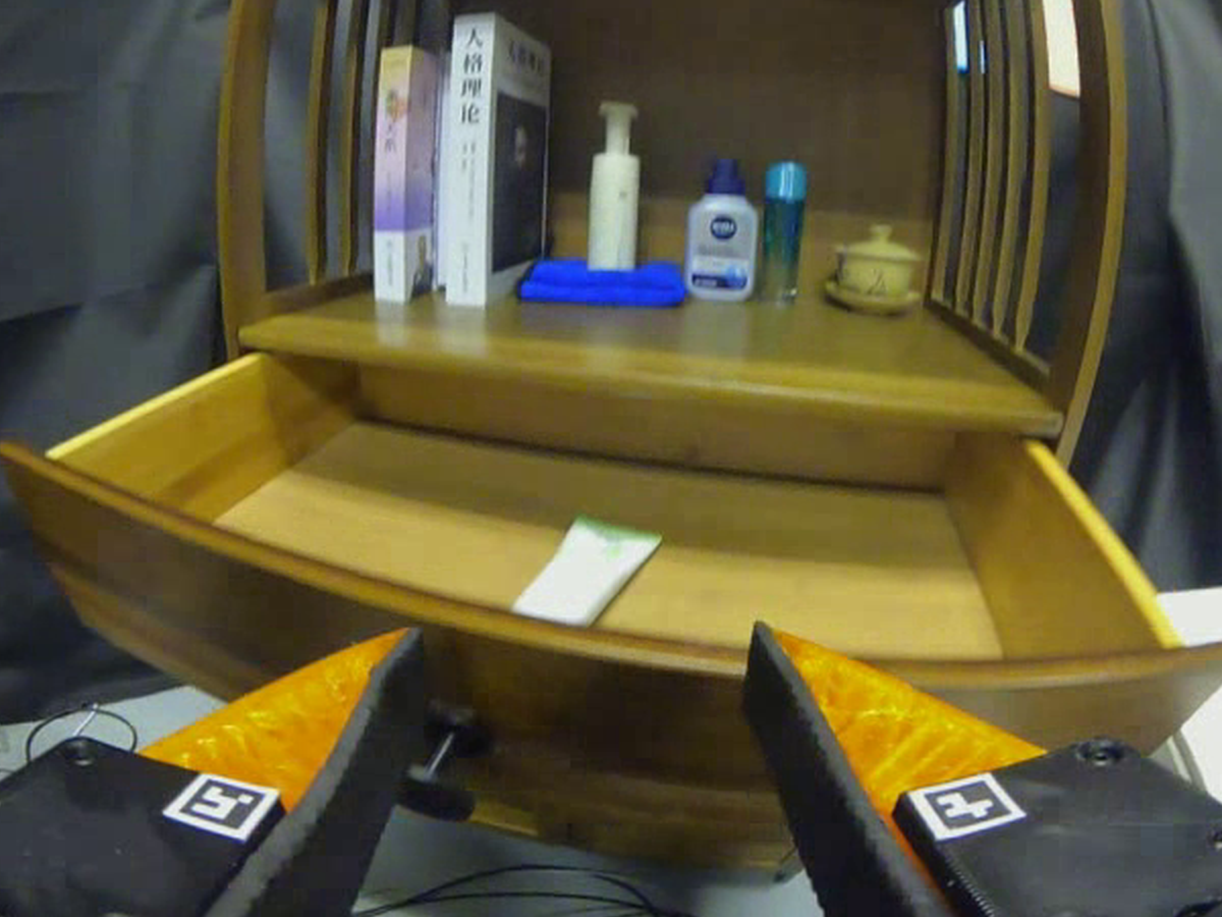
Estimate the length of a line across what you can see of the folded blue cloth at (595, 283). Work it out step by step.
Real size ≈ 13.6 cm
Edge pixels: (520, 282), (685, 286)
Apparent size = sqrt((685 - 520)^2 + (286 - 282)^2) = 165 px
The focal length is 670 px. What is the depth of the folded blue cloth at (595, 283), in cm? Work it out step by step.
Depth = focal length * real size / apparent size = 670 * 13.6 / 165 = 55.2 cm
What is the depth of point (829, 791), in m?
0.079
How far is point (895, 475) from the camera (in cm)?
45.4
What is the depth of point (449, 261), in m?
0.516
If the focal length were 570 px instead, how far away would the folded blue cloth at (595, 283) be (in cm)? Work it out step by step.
Depth = focal length * real size / apparent size = 570 * 13.6 / 165 = 47.0 cm
